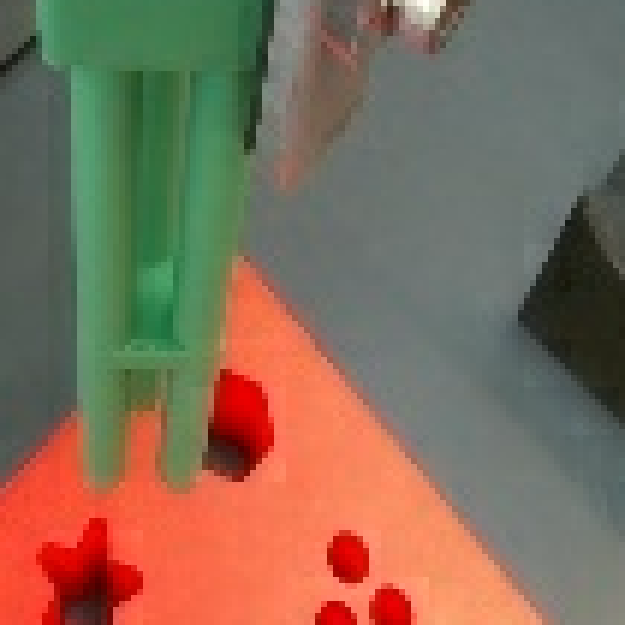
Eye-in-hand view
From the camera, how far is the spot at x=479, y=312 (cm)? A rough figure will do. 45 cm
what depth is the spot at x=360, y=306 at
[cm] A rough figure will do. 44 cm
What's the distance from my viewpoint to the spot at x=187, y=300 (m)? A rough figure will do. 0.19 m
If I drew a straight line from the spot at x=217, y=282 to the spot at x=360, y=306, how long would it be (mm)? 260 mm
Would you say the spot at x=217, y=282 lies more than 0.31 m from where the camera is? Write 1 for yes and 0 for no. 0
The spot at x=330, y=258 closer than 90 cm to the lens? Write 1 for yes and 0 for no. 1
